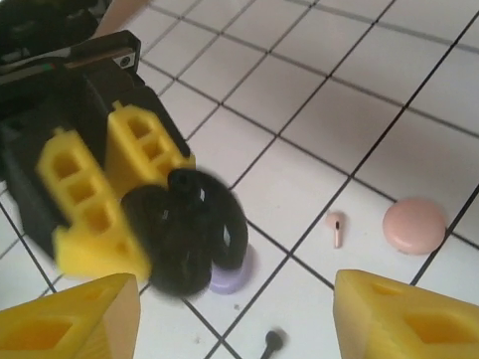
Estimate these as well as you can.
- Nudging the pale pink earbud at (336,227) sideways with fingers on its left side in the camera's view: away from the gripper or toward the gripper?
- Away from the gripper.
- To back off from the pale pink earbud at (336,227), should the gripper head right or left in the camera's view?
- Left.
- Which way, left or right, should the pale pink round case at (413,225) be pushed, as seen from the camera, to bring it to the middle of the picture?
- Left.
